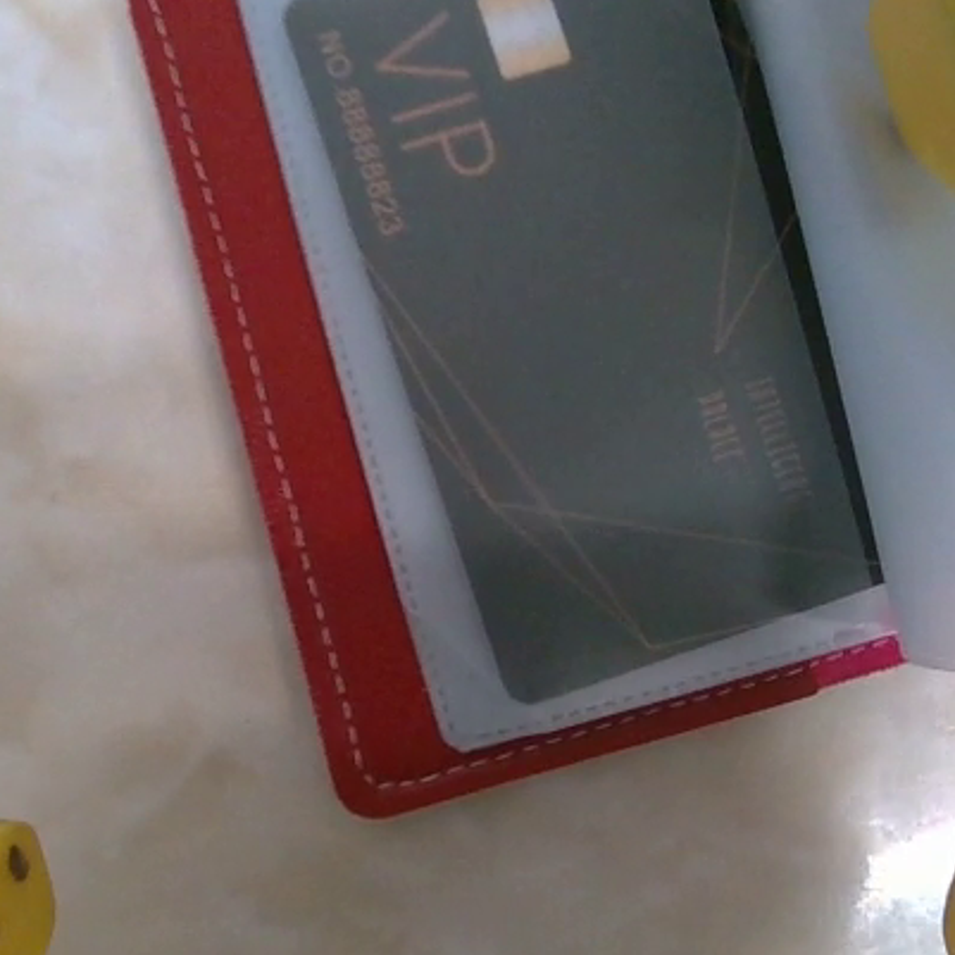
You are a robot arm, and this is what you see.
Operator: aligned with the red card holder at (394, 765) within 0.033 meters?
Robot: Yes.
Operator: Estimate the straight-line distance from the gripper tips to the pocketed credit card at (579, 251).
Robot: About 0.072 meters.
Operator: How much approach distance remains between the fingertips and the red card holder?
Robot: The red card holder is 0.021 meters ahead.
